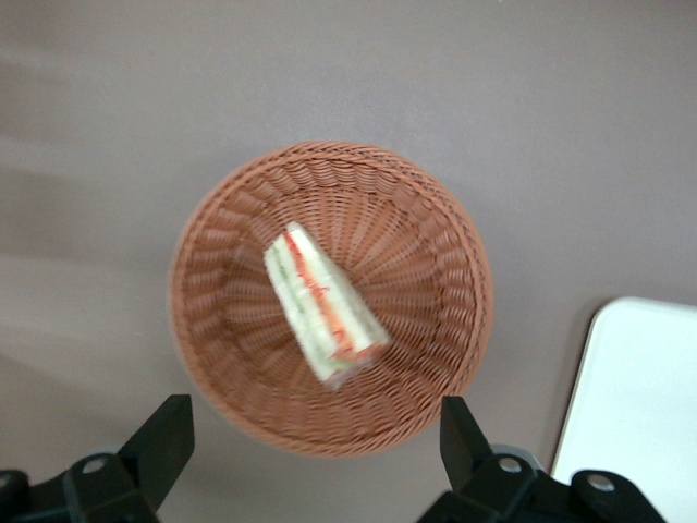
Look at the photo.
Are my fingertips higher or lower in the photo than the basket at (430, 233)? In the photo, the fingertips appear lower than the basket at (430, 233).
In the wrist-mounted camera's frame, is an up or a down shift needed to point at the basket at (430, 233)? The answer is up.
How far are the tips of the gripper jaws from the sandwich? roughly 174 mm
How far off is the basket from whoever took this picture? Looks like 400 mm.
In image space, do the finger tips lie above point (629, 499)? Yes.
